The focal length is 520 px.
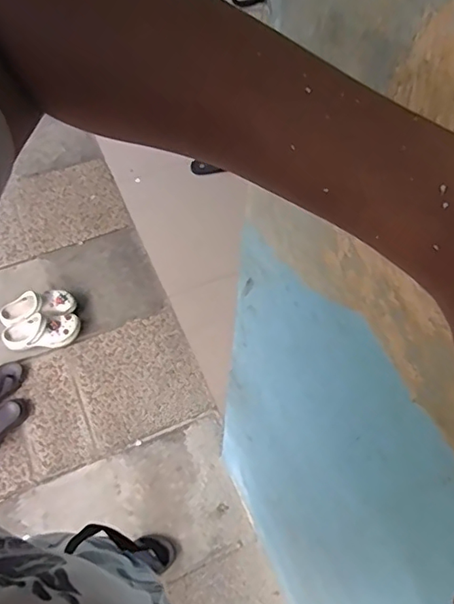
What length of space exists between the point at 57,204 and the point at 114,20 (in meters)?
2.06

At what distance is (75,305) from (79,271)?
0.734ft

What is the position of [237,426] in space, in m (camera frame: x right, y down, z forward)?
(0.024, 0.280, 1.186)

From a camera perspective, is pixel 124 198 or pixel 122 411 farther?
pixel 124 198

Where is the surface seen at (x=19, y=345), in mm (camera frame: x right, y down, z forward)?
(-703, 148, 1809)

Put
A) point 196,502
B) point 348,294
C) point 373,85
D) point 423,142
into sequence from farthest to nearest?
1. point 196,502
2. point 348,294
3. point 373,85
4. point 423,142

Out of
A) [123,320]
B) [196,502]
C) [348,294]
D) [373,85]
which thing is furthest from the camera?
[123,320]

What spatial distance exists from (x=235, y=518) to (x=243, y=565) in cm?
12.7

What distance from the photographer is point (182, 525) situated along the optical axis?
1.58 meters

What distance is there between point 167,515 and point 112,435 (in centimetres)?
30.1

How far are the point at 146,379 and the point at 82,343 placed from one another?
0.874 ft

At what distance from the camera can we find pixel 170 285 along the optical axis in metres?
2.13

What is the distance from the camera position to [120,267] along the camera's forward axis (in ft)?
6.58

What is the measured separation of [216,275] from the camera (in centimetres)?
209.2

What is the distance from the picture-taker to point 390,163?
20.6cm

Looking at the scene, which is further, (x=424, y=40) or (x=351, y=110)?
(x=424, y=40)

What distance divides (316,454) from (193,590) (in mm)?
1005

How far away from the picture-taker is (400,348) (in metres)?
0.41

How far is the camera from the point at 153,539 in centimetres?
152.2

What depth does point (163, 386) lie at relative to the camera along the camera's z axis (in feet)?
5.91

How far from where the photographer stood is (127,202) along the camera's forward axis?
7.364 feet

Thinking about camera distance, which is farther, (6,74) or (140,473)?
(140,473)

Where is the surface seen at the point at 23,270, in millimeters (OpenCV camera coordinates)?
(-764, -122, 1997)
